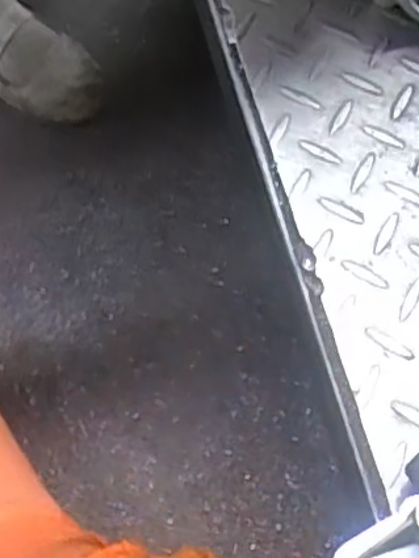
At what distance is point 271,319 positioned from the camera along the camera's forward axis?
0.723 meters

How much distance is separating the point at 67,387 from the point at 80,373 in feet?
0.056

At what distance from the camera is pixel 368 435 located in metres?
0.405

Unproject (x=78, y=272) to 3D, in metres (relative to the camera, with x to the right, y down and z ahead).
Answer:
(-0.126, -0.005, 0.781)

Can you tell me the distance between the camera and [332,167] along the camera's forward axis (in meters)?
0.482

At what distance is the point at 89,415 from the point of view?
692mm

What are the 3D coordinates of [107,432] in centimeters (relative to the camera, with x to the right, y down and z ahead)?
(-8.9, 13.6, 68.7)

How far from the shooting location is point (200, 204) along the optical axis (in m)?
0.792

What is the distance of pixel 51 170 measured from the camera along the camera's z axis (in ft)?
2.765

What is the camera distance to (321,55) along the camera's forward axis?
53.1 centimetres

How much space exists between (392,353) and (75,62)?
560 millimetres

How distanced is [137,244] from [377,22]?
340mm

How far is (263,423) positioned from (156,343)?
5.02 inches

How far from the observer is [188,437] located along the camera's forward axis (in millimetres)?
676

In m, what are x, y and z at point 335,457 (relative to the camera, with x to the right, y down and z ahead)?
(0.107, 0.153, 0.644)

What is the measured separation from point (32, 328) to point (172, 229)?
16.5cm

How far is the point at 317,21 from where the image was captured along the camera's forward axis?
1.809ft
